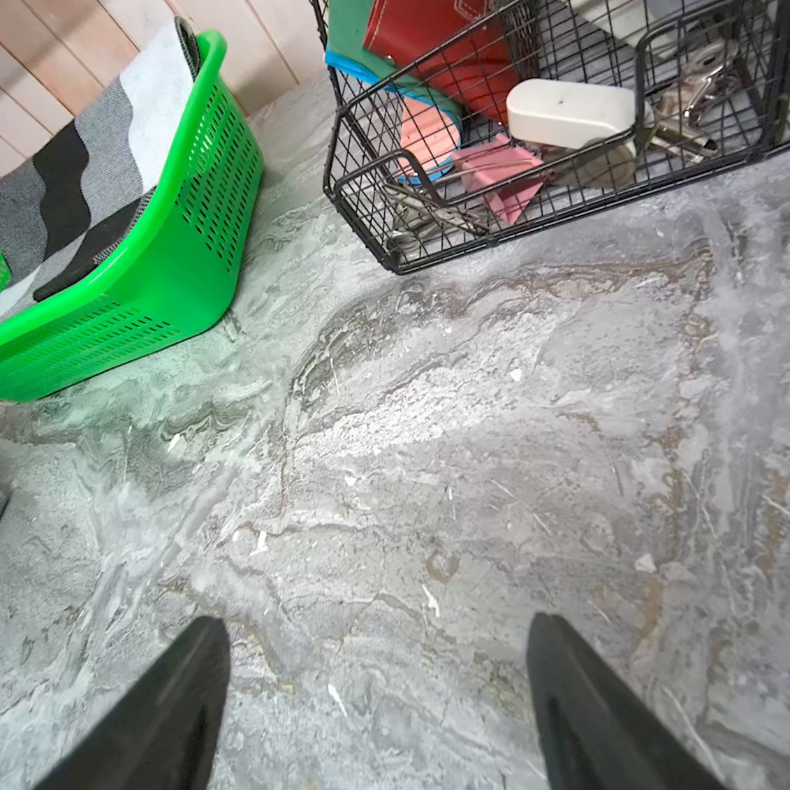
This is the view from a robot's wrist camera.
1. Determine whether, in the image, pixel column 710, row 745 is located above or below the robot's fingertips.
Pixel column 710, row 745 appears below the robot's fingertips in the image.
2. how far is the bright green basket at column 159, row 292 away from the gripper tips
The gap from the gripper tips to the bright green basket at column 159, row 292 is around 0.294 m.
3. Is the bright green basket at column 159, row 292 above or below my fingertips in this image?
The bright green basket at column 159, row 292 appears above the fingertips in the image.
